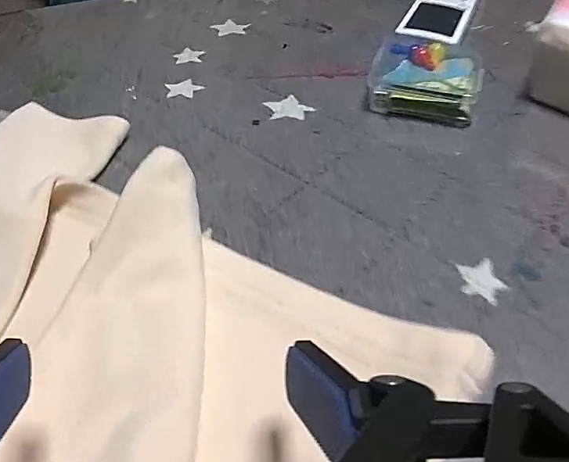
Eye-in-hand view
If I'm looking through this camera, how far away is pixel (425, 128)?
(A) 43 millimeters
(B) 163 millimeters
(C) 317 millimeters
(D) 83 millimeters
C

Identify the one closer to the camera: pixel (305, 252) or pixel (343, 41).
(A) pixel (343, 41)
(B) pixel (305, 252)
B

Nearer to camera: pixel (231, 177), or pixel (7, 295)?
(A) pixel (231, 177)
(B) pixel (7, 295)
B

